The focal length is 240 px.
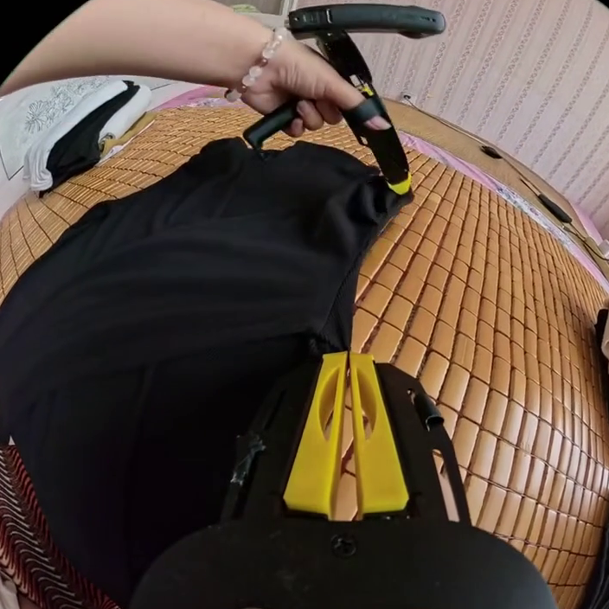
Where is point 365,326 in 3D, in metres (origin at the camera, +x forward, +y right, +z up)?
(0.196, 0.050, -0.017)

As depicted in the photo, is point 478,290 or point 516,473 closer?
point 516,473

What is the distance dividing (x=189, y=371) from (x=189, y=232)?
141mm

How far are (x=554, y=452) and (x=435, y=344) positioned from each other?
18.0 cm

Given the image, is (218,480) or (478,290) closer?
(218,480)

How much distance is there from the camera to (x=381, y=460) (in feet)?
0.19

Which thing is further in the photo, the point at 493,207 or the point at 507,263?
the point at 493,207

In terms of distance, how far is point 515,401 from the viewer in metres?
0.16

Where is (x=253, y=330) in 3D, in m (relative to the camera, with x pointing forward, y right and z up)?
(0.177, -0.037, -0.018)

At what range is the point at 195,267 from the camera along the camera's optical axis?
20.2cm

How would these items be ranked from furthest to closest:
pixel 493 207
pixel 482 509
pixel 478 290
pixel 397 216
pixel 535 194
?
pixel 535 194
pixel 493 207
pixel 397 216
pixel 478 290
pixel 482 509

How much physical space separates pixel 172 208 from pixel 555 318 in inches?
20.80

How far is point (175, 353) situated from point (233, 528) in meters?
0.14

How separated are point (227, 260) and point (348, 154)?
0.31 m

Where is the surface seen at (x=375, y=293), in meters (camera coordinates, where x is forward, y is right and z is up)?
(0.219, 0.064, 0.011)

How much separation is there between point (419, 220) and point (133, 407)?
0.37m

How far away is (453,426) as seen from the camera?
0.15 metres

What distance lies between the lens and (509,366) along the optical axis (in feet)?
0.59

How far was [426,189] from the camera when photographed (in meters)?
0.38

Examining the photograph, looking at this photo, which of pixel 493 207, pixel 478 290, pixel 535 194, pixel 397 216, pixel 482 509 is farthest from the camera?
pixel 535 194

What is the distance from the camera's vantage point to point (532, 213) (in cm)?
47.0

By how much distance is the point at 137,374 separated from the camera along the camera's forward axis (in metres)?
0.15

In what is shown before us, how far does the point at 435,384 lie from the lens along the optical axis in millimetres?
168
